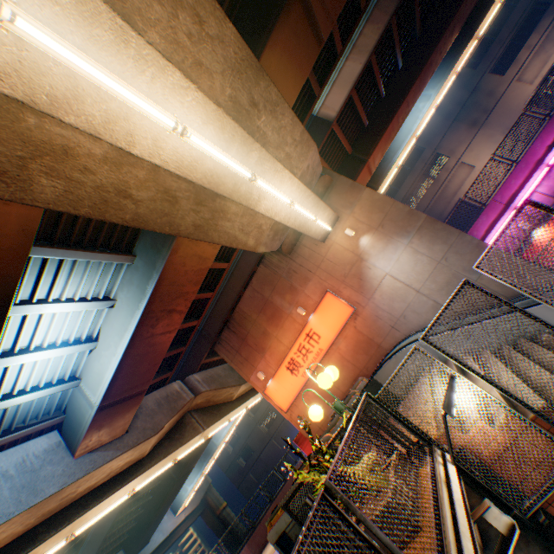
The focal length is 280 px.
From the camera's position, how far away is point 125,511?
22.1 m

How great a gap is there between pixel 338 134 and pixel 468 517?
15.9 metres

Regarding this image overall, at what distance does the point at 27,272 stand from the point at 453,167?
40003 millimetres

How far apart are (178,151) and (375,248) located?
10.3 m

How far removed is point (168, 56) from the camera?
4.72 meters

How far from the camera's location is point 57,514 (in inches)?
384

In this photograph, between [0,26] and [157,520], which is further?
[157,520]

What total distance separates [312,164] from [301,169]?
1.20 metres

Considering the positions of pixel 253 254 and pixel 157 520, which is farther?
pixel 157 520

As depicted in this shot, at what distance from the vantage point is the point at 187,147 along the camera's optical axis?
17.1 feet

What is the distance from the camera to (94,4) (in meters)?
3.27

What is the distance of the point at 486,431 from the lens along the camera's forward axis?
4074mm

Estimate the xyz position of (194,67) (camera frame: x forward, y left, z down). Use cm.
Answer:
(515, 154, -389)

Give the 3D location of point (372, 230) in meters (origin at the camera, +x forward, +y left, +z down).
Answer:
(13.14, -4.54, -2.20)

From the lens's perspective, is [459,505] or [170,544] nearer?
[459,505]

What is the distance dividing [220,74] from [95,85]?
9.11 ft

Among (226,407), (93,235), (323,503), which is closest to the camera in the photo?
(323,503)

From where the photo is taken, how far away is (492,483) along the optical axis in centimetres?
418

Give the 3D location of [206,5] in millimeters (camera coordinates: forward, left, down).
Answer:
(4738, 1207, -4642)

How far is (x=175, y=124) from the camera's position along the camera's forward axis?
4668 millimetres

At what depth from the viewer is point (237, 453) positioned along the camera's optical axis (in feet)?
148

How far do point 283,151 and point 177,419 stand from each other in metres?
14.5

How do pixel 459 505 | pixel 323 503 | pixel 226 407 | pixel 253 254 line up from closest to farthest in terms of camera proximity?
pixel 323 503 < pixel 459 505 < pixel 253 254 < pixel 226 407
